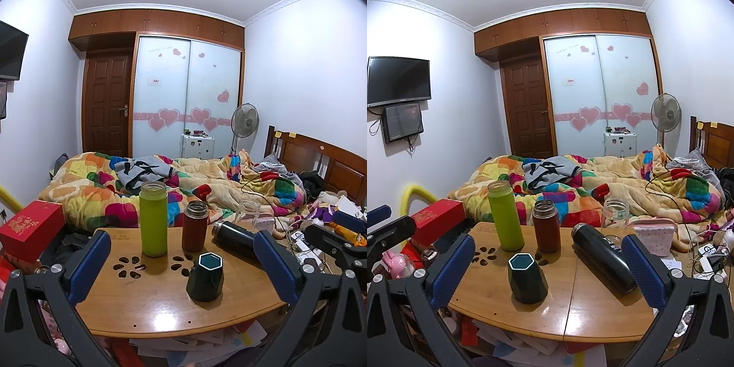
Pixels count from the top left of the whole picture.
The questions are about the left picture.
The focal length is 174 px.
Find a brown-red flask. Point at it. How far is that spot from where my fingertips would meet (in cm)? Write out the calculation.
Where the fingertips would meet: pixel (182, 227), depth ≈ 13.1 cm
Brown-red flask: pixel (194, 226), depth ≈ 39.7 cm
Forward = object depth - fingertip depth = 39.7 - 13.1 = 26.6 cm
Right of the fingertips ≈ 2.8 cm
Down from the fingertips ≈ 6.9 cm
Total distance = √(forward² + right² + down²) = √(26.6² + 2.8² + 6.9²) = 27.6 cm
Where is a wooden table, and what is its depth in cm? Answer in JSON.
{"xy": [154, 307], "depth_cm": 26.4}
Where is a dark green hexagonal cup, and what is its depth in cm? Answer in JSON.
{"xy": [205, 276], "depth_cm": 26.9}
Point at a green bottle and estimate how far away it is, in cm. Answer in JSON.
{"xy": [153, 222], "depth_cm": 36.3}
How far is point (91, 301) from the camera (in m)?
0.25
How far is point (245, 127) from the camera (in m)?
1.88
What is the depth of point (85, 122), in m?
2.47
